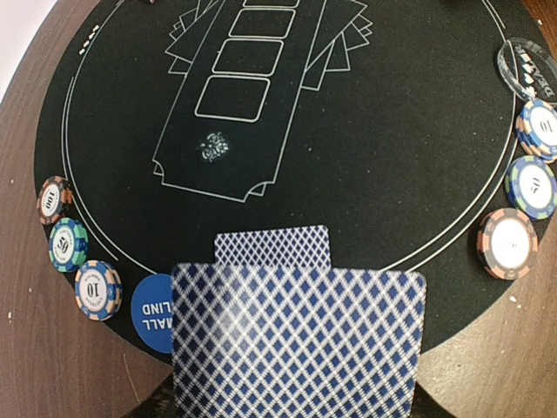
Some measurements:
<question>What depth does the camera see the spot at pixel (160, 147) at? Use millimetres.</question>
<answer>181 mm</answer>
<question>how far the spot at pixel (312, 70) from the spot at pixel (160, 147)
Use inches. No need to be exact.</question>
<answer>4 in</answer>
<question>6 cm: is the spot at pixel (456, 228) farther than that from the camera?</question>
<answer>yes</answer>
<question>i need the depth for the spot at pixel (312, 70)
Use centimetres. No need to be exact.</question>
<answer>17 cm</answer>
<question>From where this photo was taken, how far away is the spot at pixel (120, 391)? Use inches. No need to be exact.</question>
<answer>6 in</answer>
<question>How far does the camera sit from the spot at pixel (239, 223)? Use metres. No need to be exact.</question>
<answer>0.16 m</answer>
